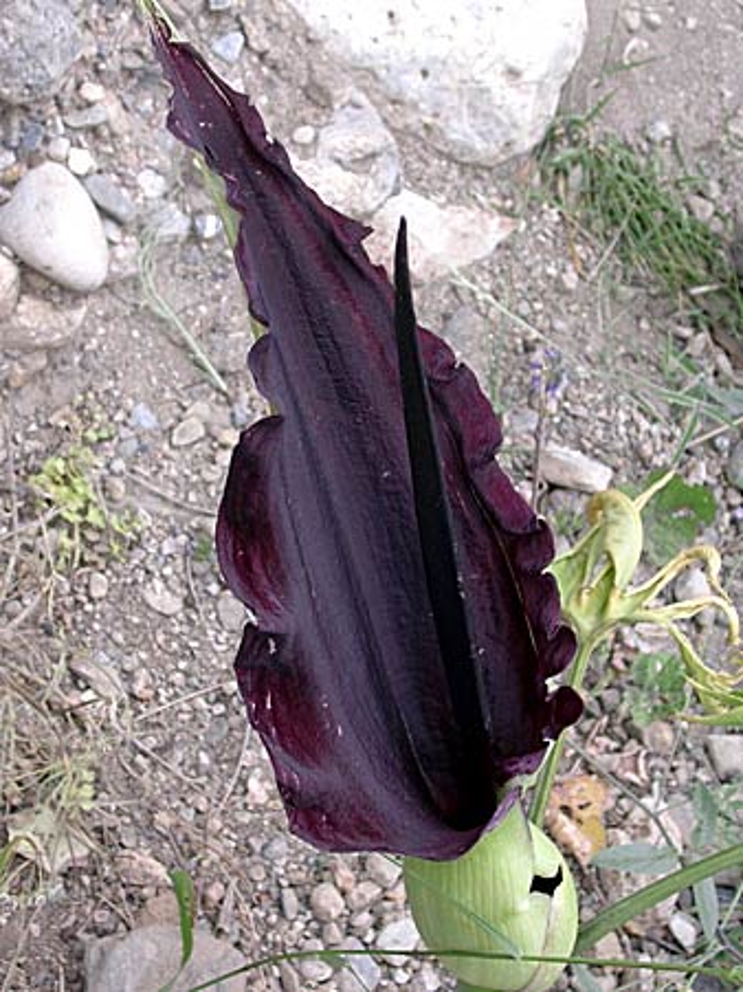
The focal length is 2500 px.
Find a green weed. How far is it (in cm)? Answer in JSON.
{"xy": [80, 506], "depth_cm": 113.0}
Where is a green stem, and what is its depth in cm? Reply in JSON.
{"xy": [561, 740], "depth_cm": 89.7}
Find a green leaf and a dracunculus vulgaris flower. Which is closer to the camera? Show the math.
Green leaf: at (675, 517), depth ≈ 124.7 cm
Dracunculus vulgaris flower: at (372, 528), depth ≈ 85.3 cm
Compare the depths: 85.3 < 124.7
Answer: dracunculus vulgaris flower
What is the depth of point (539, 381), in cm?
125.6
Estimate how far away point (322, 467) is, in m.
0.843
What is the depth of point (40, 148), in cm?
119.9
